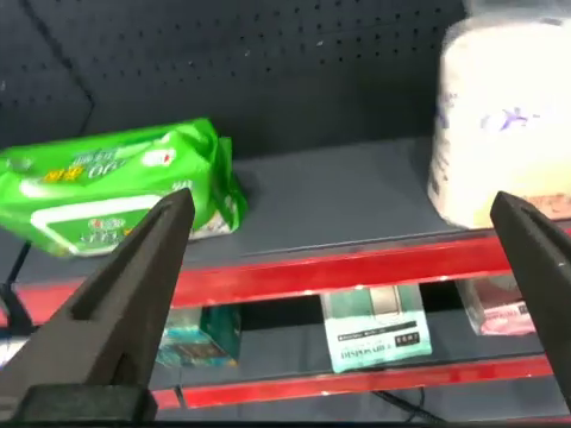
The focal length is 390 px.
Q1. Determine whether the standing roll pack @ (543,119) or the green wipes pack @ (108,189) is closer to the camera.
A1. The standing roll pack

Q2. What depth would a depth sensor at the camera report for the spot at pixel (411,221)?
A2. 0.358m

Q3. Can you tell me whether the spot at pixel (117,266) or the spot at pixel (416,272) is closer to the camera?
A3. The spot at pixel (117,266)

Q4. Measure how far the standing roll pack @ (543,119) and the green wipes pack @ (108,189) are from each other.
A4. 0.315m

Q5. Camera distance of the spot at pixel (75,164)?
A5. 0.337m

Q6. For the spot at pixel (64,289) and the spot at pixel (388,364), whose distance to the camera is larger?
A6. The spot at pixel (388,364)

